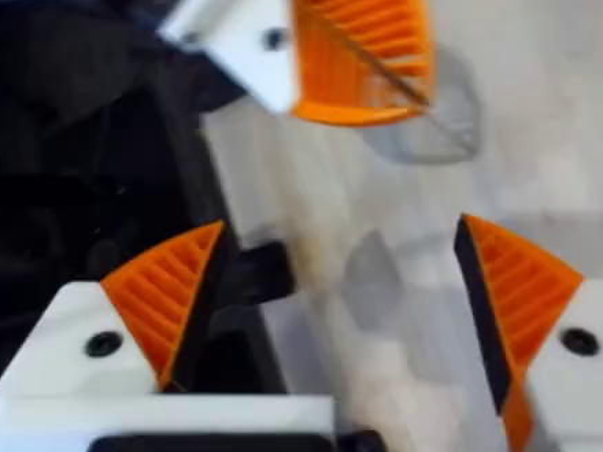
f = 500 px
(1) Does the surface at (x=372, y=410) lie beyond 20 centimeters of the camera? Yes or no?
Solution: Yes
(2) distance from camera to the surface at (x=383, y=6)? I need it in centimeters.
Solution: 20.5 centimeters
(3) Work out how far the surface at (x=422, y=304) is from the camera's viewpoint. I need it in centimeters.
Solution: 37.6 centimeters
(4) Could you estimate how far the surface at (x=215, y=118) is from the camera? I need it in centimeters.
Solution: 44.2 centimeters
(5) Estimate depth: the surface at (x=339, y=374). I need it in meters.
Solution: 0.408 meters
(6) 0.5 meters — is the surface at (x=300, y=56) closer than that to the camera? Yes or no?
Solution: Yes
